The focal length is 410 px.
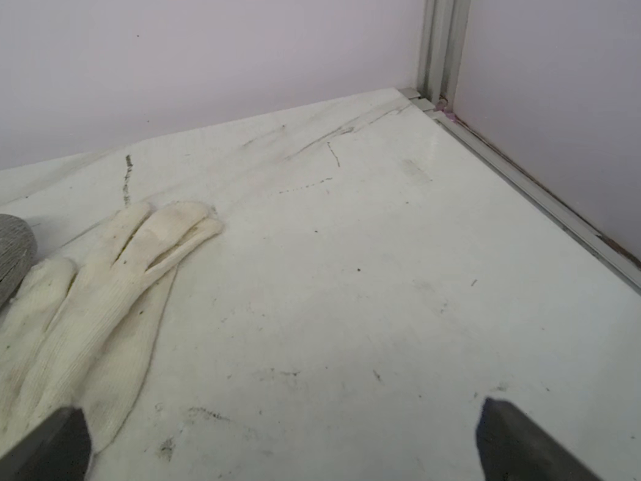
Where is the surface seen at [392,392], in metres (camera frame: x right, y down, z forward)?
(0.032, 0.066, 0.209)

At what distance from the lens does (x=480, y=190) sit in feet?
1.032

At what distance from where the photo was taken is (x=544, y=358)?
223mm

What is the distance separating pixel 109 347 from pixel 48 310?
0.166ft

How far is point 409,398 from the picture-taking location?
0.207 meters

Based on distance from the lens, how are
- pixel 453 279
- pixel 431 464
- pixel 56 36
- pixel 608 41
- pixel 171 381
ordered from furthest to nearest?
1. pixel 56 36
2. pixel 608 41
3. pixel 453 279
4. pixel 171 381
5. pixel 431 464

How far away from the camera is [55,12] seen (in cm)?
29.9

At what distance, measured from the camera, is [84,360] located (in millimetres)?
193

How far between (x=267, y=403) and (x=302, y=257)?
0.090 metres

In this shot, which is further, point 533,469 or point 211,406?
point 211,406

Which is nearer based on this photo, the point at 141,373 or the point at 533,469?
the point at 533,469

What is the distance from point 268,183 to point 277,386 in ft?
0.512

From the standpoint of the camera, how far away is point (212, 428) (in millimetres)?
194

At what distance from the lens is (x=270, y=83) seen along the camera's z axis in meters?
0.405

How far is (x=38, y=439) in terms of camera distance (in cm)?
8.0

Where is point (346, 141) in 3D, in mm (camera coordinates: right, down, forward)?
(21, -84, 363)

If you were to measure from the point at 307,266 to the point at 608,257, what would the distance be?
18.5cm

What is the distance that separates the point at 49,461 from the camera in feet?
0.266

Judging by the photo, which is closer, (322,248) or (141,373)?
(141,373)

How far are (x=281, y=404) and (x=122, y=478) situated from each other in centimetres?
7.3

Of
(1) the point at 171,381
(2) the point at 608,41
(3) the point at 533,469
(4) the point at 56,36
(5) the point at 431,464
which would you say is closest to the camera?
(3) the point at 533,469

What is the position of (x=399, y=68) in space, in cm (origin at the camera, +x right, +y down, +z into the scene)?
(8.5, -17.9, 44.9)

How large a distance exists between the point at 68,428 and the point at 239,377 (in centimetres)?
12.7
